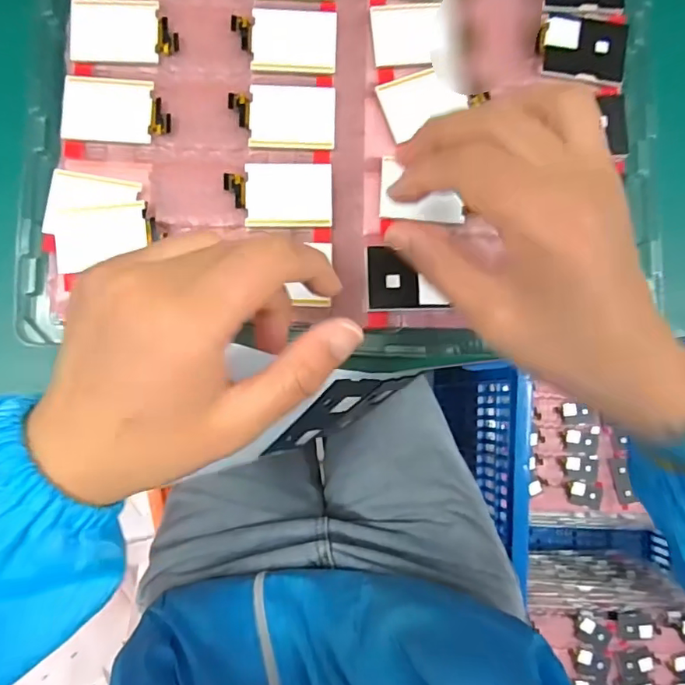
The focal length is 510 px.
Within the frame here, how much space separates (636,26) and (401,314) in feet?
0.755

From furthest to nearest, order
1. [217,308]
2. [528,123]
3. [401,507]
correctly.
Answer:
1. [401,507]
2. [528,123]
3. [217,308]

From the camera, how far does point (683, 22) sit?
91.6 centimetres

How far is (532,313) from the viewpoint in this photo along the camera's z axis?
0.665 feet

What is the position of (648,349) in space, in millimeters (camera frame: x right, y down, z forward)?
(117, 3, 207)

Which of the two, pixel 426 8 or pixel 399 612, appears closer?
pixel 426 8

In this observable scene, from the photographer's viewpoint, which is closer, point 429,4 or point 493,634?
point 429,4

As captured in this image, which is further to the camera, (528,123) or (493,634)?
(493,634)

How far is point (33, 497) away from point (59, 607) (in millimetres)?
55

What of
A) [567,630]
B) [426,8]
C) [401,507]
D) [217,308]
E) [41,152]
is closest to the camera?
[217,308]

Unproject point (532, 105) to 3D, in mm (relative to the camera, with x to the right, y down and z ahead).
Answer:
(72, -90, 207)

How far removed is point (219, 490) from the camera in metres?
0.473

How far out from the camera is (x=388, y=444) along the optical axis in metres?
0.505

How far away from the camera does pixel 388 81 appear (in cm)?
30.1

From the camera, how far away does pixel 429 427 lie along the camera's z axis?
1.659 ft

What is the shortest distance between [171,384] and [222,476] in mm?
331

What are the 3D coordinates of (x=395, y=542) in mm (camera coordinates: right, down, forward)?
(45, 177, 447)

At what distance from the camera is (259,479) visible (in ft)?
1.586

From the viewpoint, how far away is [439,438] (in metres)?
0.507

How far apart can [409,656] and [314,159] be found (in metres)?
0.328

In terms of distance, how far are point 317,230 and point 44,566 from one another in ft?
0.666

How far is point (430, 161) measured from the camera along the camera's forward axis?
0.218m

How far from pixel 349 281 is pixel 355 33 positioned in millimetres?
144
